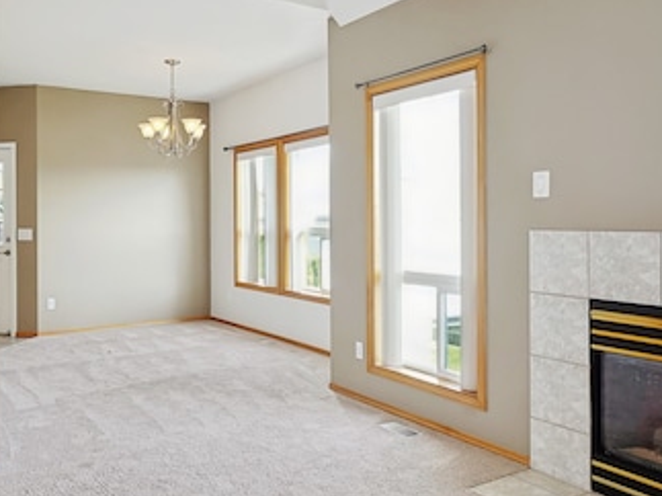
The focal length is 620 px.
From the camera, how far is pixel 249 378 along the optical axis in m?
4.90

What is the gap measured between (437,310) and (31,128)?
4.97 meters

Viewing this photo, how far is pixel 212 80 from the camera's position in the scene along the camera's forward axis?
6.55 metres

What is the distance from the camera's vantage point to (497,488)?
117 inches

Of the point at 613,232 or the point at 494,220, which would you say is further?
the point at 494,220

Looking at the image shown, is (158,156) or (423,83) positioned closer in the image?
(423,83)

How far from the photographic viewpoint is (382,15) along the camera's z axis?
13.1 ft

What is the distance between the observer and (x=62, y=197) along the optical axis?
265 inches

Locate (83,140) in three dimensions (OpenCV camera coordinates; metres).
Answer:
(-2.82, -1.22, 6.84)

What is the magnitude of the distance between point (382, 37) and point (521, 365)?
2.17 meters

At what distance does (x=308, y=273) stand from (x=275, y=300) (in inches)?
19.5

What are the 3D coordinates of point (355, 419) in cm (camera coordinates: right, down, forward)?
(14, 106, 394)

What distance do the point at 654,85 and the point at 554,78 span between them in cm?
48

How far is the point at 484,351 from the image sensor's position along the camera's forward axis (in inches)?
136

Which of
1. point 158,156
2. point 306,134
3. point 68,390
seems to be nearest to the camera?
point 68,390

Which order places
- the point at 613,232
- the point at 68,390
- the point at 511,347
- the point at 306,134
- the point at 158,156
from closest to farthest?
the point at 613,232
the point at 511,347
the point at 68,390
the point at 306,134
the point at 158,156

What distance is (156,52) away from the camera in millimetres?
5379

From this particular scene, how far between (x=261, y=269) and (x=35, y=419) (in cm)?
354

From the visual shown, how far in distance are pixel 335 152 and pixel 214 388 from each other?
194 centimetres

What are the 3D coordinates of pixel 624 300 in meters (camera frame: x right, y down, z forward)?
(1.26, 0.22, 2.82)

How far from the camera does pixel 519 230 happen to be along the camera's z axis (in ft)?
10.8

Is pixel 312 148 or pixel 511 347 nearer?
pixel 511 347

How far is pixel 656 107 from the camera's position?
2.71 meters
